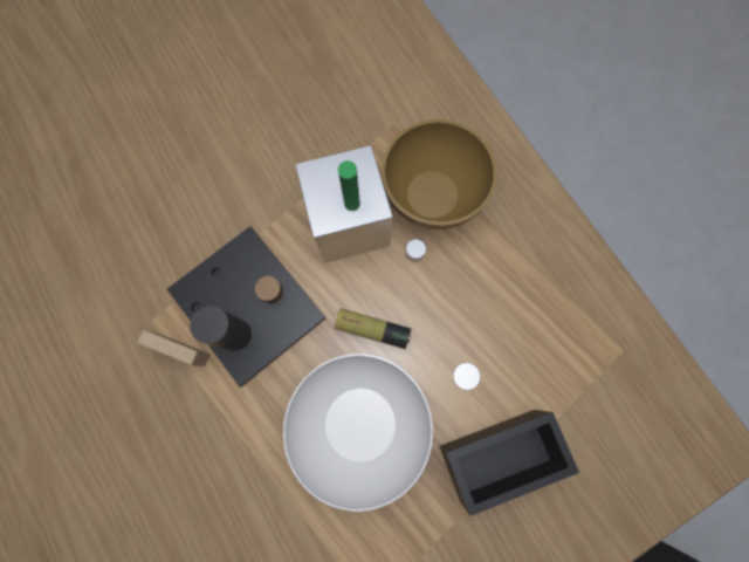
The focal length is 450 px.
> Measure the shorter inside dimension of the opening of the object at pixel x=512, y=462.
37 mm.
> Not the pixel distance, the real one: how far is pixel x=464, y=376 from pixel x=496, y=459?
77 mm.
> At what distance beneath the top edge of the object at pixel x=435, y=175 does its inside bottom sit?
52 mm.
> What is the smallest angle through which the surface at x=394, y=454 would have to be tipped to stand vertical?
39 degrees.
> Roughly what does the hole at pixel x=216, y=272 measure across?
10 mm.
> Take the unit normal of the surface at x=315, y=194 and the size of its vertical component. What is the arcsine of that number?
90 degrees.
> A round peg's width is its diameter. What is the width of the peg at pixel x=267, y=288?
23 mm.
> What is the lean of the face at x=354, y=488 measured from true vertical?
30 degrees.
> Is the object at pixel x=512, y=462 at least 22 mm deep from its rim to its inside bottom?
Yes.
